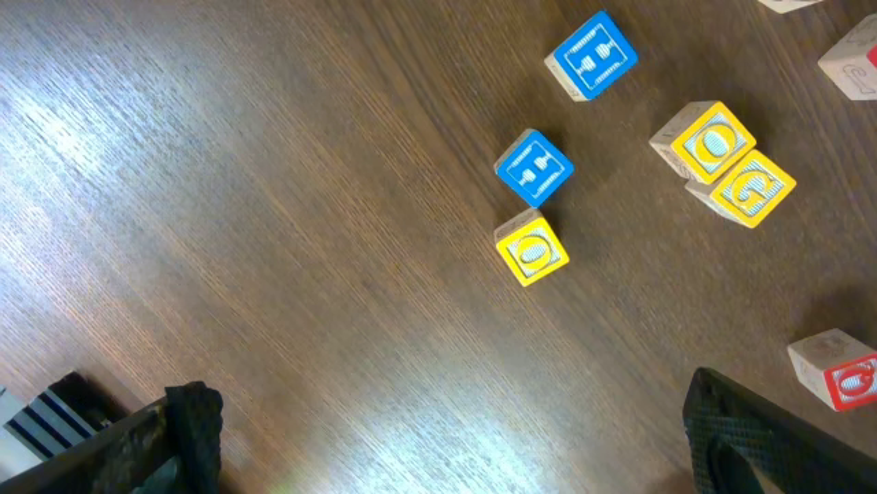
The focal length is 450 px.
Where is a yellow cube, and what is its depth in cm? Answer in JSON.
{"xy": [525, 239], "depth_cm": 24.4}
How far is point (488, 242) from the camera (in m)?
0.278
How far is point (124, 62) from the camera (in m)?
0.267
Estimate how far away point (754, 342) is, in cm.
28.4
